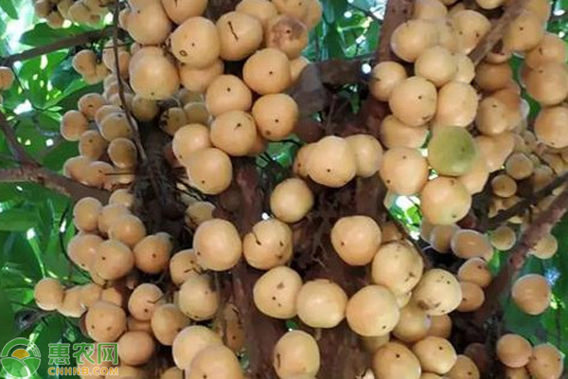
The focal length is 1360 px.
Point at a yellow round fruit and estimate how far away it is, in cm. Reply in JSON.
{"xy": [398, 267], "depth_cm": 76.9}
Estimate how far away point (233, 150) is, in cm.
81.7
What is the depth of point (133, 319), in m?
0.88
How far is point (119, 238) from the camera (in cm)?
91.1
